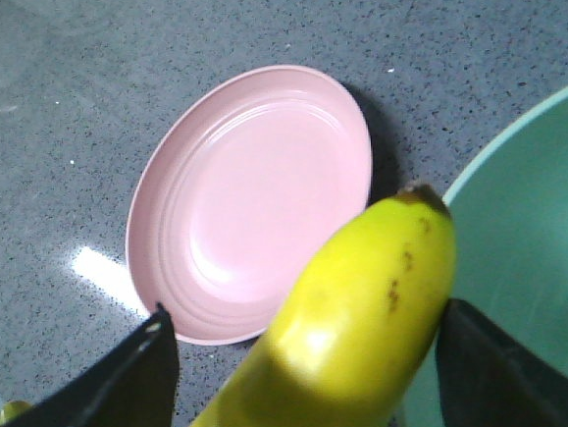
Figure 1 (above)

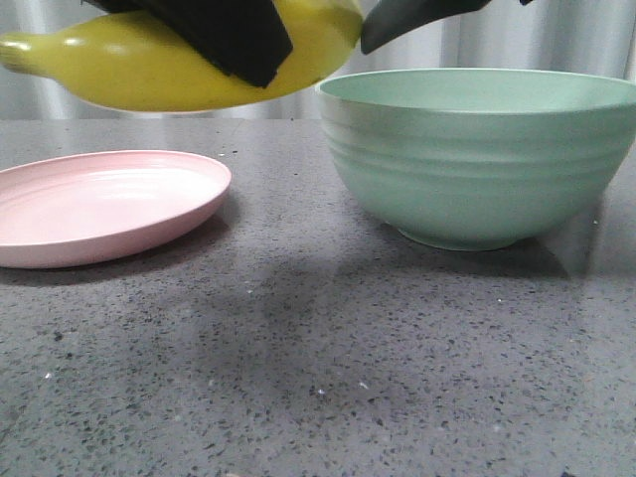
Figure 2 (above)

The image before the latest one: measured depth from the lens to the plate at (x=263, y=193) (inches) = 13.5
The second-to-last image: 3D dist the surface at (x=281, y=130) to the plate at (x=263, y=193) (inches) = 2.0
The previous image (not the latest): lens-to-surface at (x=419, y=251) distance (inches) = 4.0
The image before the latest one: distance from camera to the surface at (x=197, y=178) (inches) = 15.2
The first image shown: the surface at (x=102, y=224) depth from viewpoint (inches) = 17.2
